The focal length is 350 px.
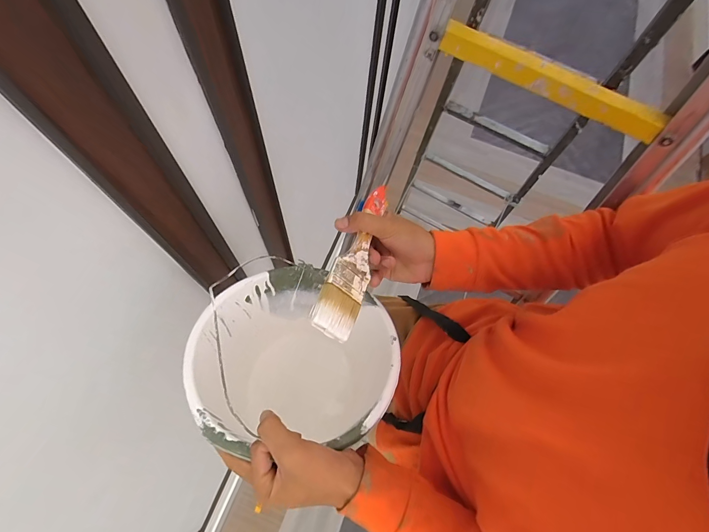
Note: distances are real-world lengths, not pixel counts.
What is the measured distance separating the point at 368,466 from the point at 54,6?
1.599ft

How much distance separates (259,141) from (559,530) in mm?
720

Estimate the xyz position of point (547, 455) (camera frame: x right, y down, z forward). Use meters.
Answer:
(0.125, 0.122, 0.225)

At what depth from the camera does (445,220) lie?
270.5 cm

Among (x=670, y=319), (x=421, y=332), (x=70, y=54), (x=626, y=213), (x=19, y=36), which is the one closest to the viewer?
(x=670, y=319)

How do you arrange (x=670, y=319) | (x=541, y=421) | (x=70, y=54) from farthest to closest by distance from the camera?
(x=70, y=54)
(x=541, y=421)
(x=670, y=319)

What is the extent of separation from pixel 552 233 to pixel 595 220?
0.186 ft

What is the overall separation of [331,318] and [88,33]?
13.28 inches

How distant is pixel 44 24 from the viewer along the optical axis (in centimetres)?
28.4

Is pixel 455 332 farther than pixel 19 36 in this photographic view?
Yes

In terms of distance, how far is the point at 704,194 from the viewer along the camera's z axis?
0.287 m

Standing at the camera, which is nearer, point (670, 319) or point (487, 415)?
point (670, 319)

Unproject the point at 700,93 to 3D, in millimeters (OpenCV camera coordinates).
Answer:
(326, -162, 329)

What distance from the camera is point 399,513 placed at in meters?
0.315

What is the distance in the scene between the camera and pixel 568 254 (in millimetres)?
401

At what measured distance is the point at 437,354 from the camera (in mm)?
509

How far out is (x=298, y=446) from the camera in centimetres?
31.4

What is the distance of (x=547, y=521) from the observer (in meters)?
0.210

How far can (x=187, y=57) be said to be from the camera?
436mm

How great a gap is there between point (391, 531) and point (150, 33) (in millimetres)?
560

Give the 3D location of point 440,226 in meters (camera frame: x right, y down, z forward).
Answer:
(0.592, -0.270, 2.398)

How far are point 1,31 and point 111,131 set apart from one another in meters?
0.123

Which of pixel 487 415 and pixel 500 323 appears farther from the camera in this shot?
pixel 500 323
